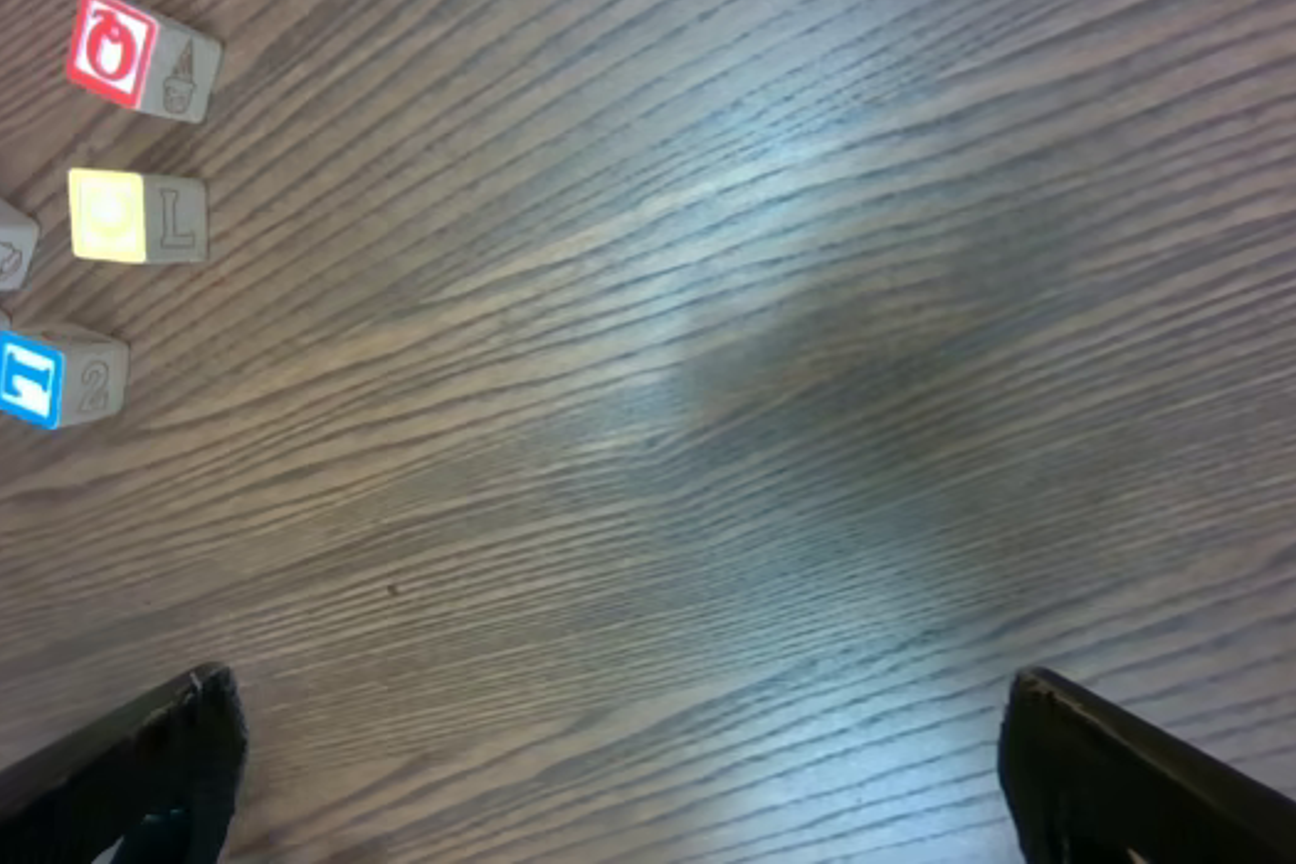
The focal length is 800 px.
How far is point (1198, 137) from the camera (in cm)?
21.9
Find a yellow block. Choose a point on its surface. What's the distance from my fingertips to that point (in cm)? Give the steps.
Where the fingertips would meet: pixel (615, 710), depth ≈ 9.5 cm
Yellow block: pixel (107, 193), depth ≈ 26.6 cm
Forward = object depth - fingertip depth = 26.6 - 9.5 = 17.1 cm
Right of the fingertips ≈ -17.1 cm
Down from the fingertips ≈ -10.9 cm
Distance = √(forward² + right² + down²) = √(17.1² + (-17.1)² + (-10.9)²) = 26.5 cm
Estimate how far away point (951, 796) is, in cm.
27.4
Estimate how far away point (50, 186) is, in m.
0.308
